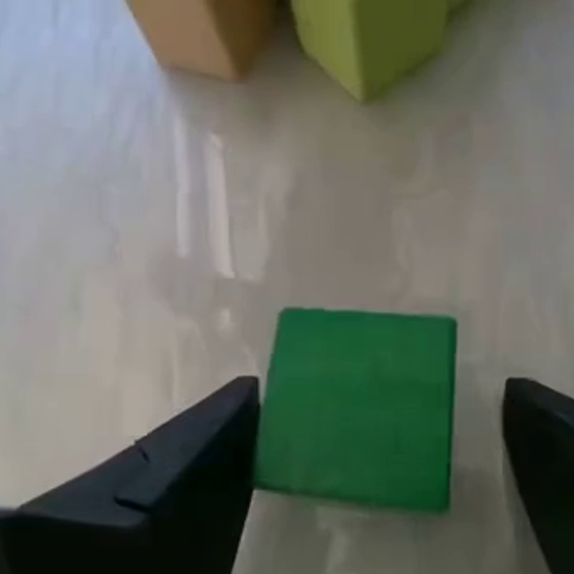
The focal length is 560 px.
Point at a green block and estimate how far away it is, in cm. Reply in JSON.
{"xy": [361, 409], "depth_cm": 9.0}
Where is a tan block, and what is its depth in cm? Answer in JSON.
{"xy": [199, 29], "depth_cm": 13.3}
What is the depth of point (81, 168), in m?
0.14
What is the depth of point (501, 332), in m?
0.11
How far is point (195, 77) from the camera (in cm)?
14.4
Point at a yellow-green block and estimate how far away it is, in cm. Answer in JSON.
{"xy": [373, 40], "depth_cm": 12.2}
